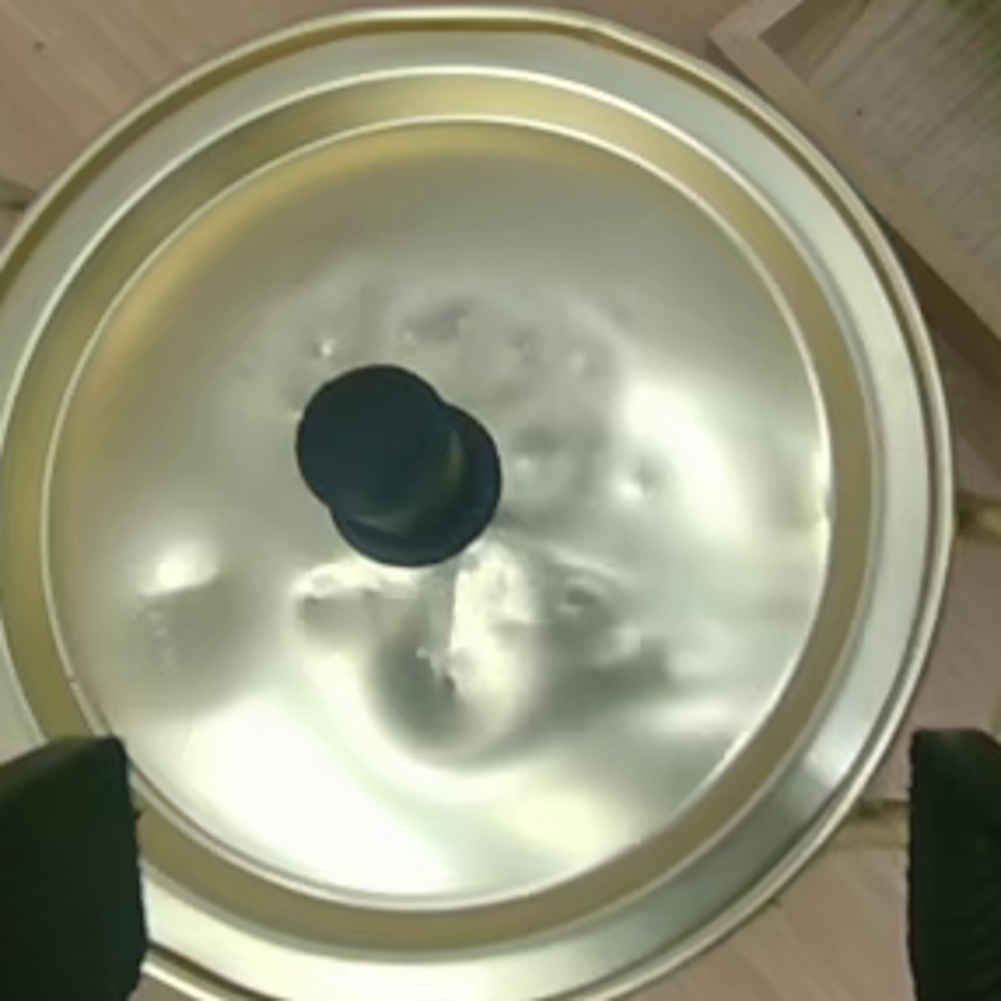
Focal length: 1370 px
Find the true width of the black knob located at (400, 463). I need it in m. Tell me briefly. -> The black knob located at (400, 463) has a width of 0.024 metres.
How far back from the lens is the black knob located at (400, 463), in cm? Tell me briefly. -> The z-distance from the camera to the black knob located at (400, 463) is 19.5 centimetres.
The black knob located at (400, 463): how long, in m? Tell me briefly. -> The longest side of the black knob located at (400, 463) is approximately 0.034 metres.
